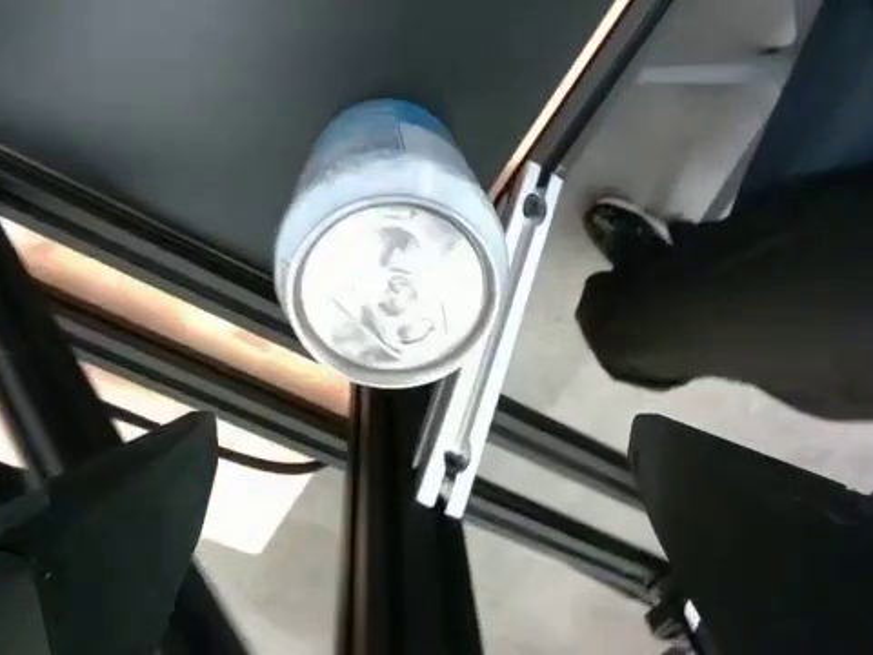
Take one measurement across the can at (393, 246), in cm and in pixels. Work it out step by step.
Real size ≈ 5.5 cm
Edge pixels: (293, 200), (499, 296)
Apparent size = √((499 - 293)² + (296 - 200)²) = 227 px
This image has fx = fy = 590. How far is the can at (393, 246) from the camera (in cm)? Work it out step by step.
Distance = focal length × real size / apparent size = 590 × 5.5 / 227 = 14.3 cm
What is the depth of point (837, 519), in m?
0.064
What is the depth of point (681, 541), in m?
0.089
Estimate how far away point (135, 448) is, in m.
0.083
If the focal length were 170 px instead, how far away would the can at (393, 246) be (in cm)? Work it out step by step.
Distance = focal length × real size / apparent size = 170 × 5.5 / 227 = 4.1 cm
